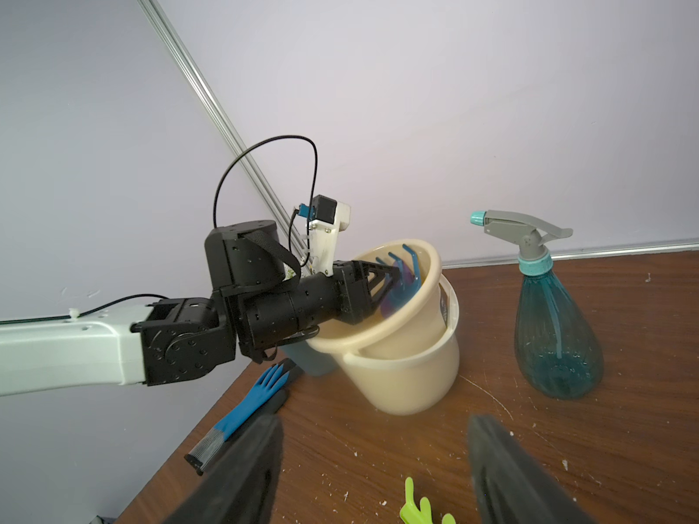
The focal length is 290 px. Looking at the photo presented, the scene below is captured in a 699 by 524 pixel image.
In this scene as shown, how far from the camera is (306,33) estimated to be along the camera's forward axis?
0.572m

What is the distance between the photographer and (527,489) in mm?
62

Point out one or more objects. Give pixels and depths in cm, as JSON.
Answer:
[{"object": "blue-and-grey glove", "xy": [251, 405], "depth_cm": 60.7}]

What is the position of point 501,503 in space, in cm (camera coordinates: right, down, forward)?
(4.0, 5.8, 7.4)

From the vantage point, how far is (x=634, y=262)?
44.9cm

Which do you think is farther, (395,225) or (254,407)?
(395,225)

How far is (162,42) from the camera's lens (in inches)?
28.34

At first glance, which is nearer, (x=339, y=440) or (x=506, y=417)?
(x=506, y=417)

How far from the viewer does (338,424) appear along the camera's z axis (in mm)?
493

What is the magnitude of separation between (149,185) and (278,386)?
1.681 ft

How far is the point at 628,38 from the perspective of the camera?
0.355m

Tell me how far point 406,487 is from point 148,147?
0.798 metres

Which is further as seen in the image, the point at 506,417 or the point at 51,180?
the point at 51,180

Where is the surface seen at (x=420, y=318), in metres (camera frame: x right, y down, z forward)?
(0.086, 0.064, 0.351)

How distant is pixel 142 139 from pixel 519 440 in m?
0.877

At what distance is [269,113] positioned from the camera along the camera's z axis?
741mm

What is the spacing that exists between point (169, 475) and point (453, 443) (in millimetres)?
575

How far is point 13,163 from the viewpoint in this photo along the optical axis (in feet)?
1.783
